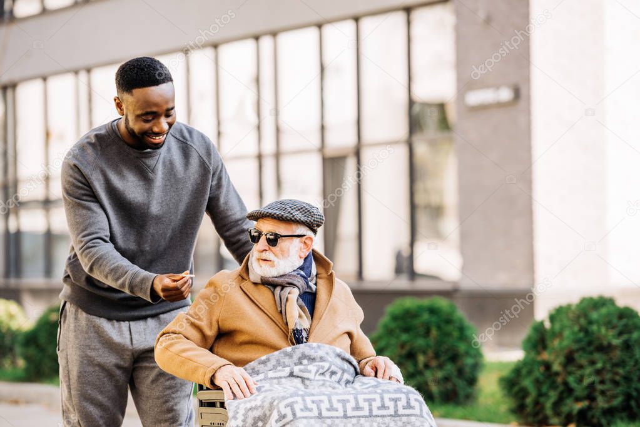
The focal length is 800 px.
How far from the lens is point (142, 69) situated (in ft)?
9.48

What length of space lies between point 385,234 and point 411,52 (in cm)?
267

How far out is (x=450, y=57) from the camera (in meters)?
11.1

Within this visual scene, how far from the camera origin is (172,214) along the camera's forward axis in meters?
3.22

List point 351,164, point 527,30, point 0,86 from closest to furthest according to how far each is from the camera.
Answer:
point 527,30, point 351,164, point 0,86

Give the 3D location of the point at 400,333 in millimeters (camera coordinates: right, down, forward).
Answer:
(676, 1007, 6746)

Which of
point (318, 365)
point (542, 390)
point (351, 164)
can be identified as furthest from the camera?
point (351, 164)

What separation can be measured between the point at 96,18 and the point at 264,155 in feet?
14.5

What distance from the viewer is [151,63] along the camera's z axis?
9.65ft

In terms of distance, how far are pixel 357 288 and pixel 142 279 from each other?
9254mm

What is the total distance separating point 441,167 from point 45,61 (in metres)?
8.90

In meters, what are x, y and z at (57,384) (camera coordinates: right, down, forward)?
(-2.79, 1.83, 8.57)

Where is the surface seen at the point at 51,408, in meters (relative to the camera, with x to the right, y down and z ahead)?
(-2.68, 1.95, 8.02)

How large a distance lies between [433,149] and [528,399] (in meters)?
6.00

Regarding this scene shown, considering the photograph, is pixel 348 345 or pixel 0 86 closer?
pixel 348 345

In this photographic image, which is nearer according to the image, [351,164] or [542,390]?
[542,390]

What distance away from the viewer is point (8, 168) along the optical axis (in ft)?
57.2

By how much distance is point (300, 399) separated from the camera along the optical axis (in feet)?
8.32

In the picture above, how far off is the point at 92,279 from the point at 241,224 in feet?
2.17

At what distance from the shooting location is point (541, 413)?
232 inches

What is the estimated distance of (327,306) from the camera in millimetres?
3006

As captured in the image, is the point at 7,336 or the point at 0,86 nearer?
the point at 7,336

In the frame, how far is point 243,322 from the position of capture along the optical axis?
2926 millimetres
